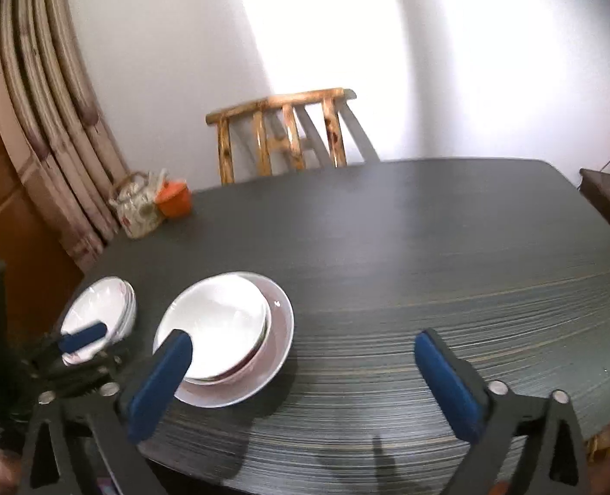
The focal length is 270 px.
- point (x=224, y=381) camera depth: 0.180 m
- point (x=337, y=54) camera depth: 0.539 m
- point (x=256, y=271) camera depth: 0.364 m
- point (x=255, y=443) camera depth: 0.187 m
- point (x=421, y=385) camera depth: 0.201 m
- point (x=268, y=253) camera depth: 0.389 m
